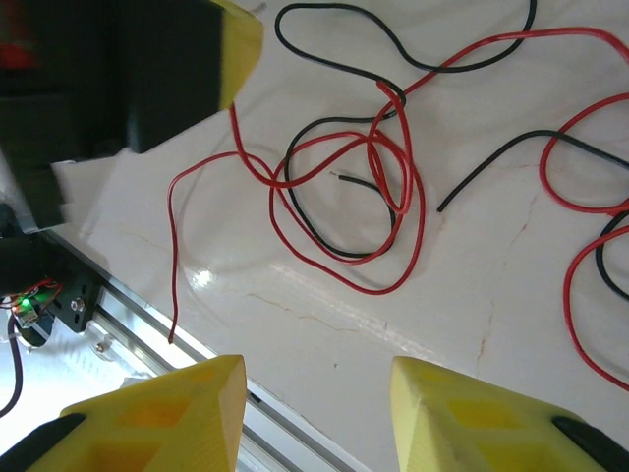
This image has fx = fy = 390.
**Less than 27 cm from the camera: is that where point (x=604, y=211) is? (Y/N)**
Y

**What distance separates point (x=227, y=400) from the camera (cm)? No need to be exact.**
8 cm from the camera.

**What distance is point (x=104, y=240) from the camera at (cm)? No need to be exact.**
About 38 cm from the camera.

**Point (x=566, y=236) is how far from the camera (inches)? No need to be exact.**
Point (x=566, y=236) sits about 8 in away.

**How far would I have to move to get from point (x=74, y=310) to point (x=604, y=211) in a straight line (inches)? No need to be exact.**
I get 18 in.

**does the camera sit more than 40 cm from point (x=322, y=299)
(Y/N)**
N

